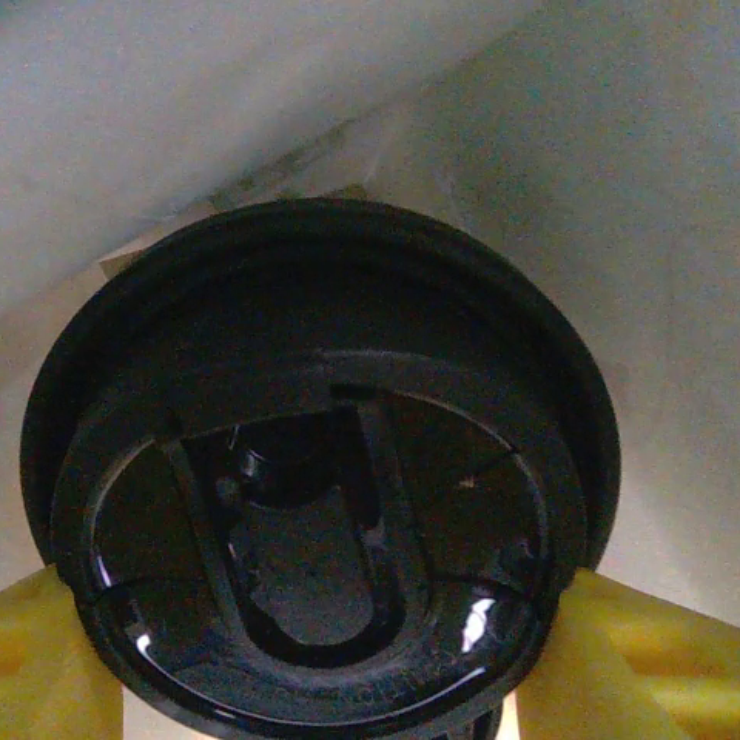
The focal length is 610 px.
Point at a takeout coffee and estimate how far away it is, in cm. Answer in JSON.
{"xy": [327, 355], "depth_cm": 6.2}
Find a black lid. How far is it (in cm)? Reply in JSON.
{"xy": [319, 509], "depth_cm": 7.3}
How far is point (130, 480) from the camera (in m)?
0.072
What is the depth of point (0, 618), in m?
0.074
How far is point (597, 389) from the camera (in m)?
0.080
